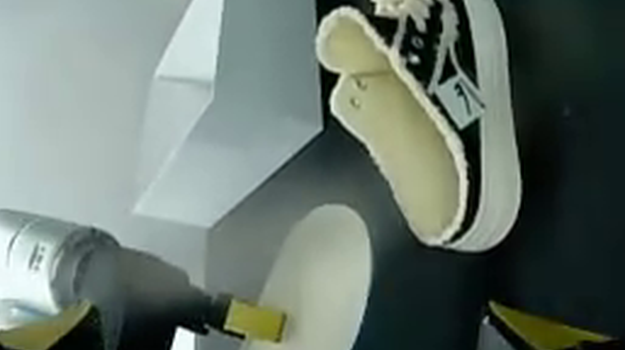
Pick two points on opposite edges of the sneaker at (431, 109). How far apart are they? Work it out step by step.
Actual size ~ 12.3 cm
Edge pixels: (349, 130), (509, 90)
Size in pixels = sqrt((509 - 349)**2 + (130 - 90)**2) = 165 px
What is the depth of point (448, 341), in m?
0.35
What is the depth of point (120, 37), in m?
1.94
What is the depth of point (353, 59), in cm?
38.4
